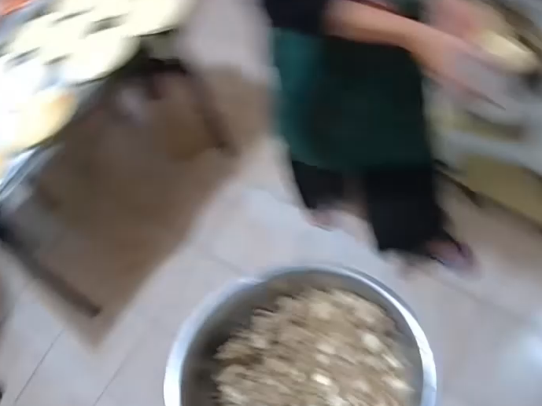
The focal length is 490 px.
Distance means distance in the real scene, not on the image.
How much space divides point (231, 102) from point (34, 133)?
68.8cm

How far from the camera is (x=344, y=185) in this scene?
1.28 m

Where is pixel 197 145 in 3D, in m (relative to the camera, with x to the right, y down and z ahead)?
(-0.248, -0.194, 1.609)

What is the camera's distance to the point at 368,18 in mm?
661

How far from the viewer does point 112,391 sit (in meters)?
1.40

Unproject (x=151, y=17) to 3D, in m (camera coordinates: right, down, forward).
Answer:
(-0.348, -0.529, 1.278)

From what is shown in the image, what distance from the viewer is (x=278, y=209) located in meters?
1.57

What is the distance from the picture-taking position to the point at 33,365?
4.973 feet

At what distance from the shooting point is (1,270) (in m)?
1.73

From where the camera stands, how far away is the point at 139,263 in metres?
1.58

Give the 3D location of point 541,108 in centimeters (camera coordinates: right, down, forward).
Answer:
(73.5, -27.7, 116.7)

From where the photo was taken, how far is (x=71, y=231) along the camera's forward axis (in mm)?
1689

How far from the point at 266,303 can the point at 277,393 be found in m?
0.10

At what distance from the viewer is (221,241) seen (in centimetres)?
156.9
